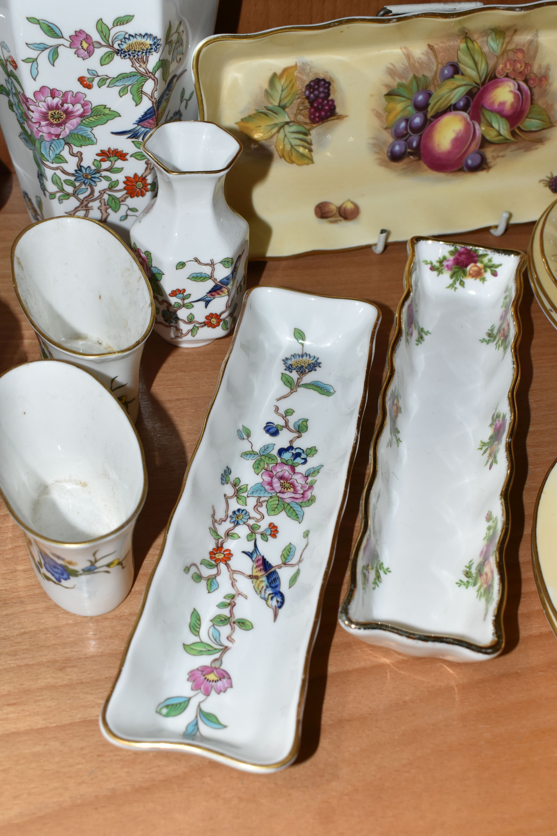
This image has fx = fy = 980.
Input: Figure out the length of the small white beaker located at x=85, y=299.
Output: 9.0 centimeters
